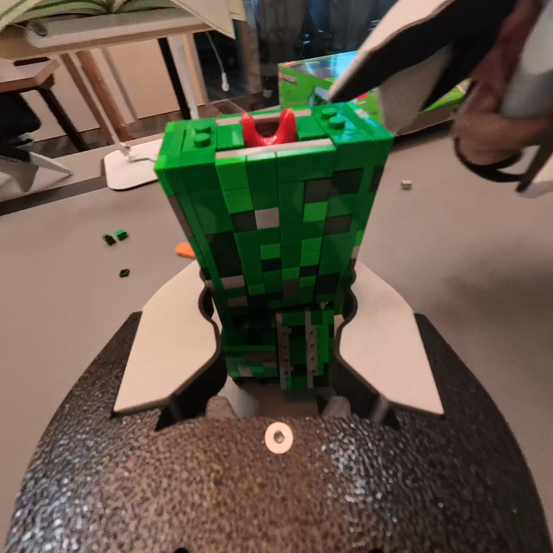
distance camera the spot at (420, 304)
It's roughly 19cm from the lens.
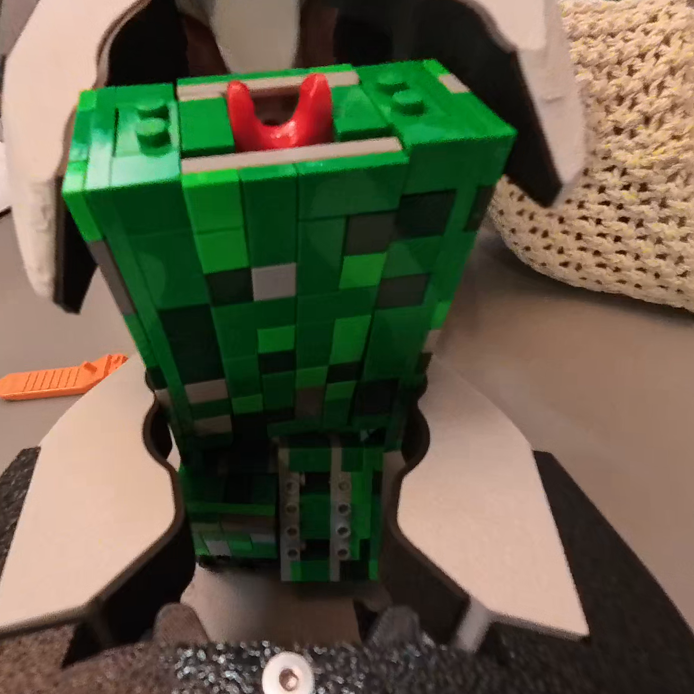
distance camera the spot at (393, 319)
It's roughly 9cm from the lens.
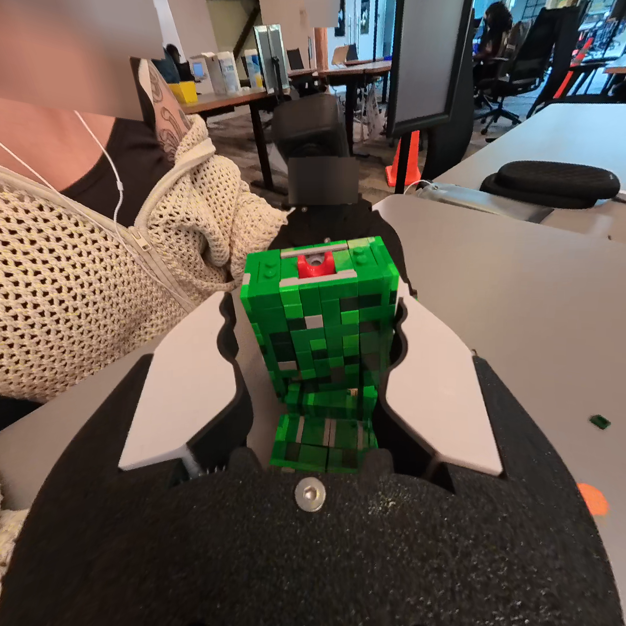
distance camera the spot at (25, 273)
It's roughly 21cm from the lens.
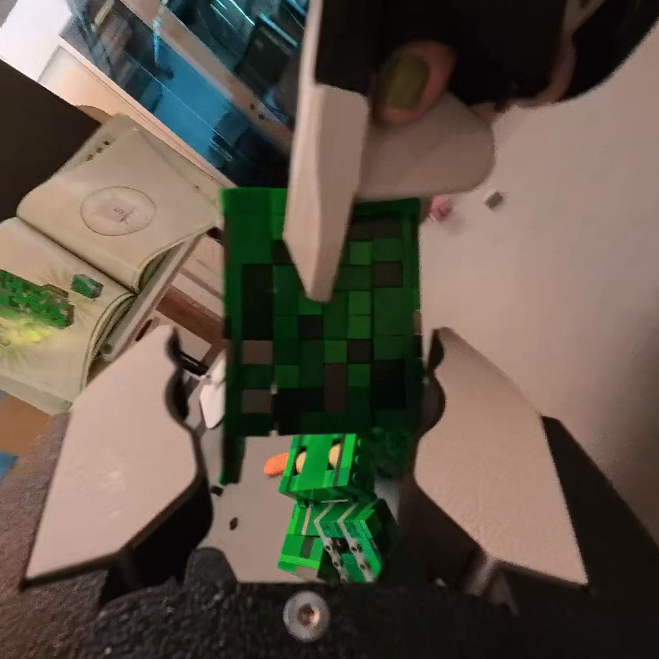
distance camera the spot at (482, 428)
It's roughly 9cm from the lens.
